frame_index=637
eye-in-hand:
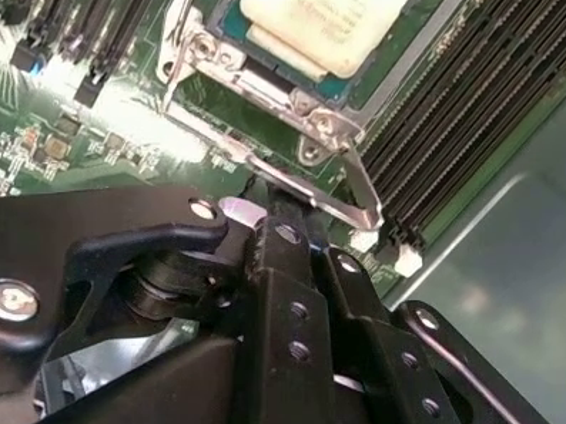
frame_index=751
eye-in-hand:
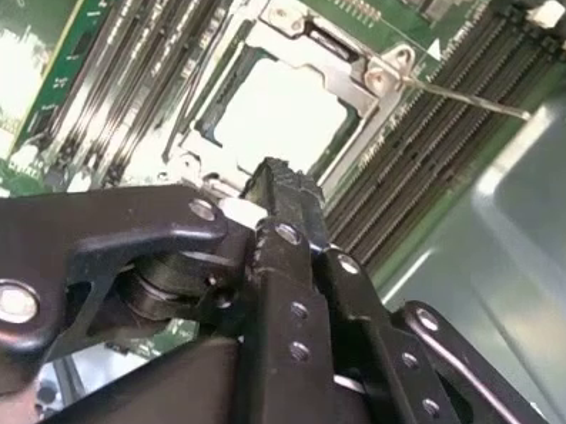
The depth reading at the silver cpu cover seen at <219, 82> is 0.22 m.
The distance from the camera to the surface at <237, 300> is 0.10 m.
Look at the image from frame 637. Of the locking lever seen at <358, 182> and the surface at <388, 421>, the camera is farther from the locking lever seen at <358, 182>.
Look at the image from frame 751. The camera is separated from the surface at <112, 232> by 0.09 m.
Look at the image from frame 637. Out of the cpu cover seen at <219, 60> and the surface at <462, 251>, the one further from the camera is the surface at <462, 251>.
